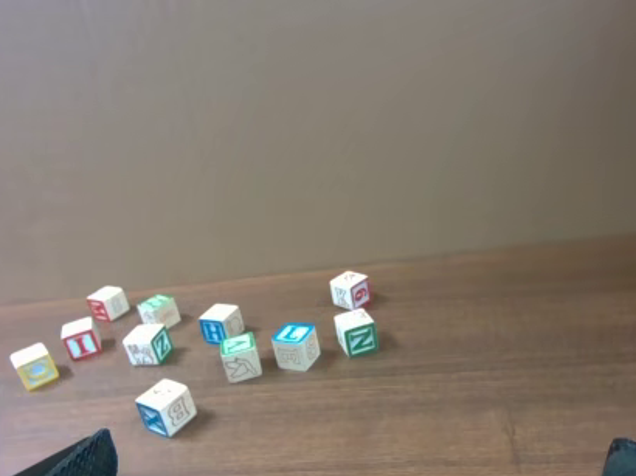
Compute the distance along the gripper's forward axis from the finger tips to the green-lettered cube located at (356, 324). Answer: 32.1 centimeters
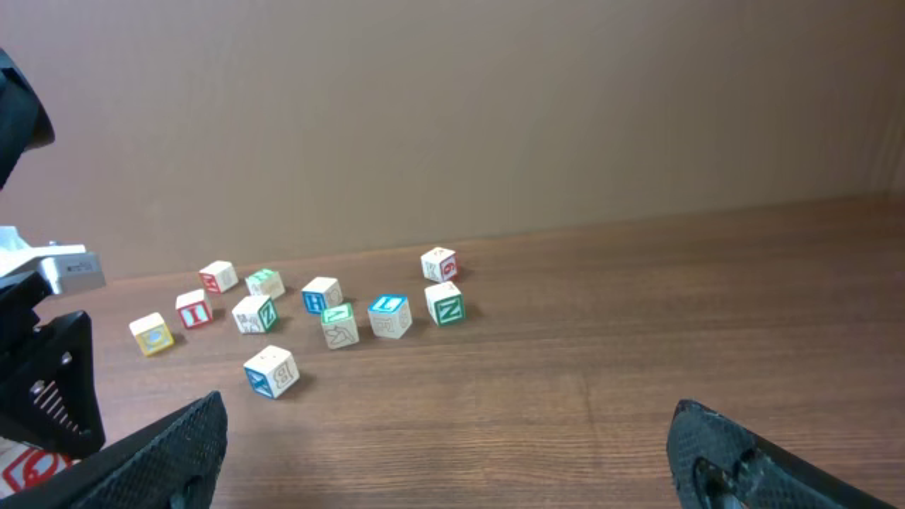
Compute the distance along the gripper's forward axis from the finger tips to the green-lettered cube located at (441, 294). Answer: 32.4 centimeters
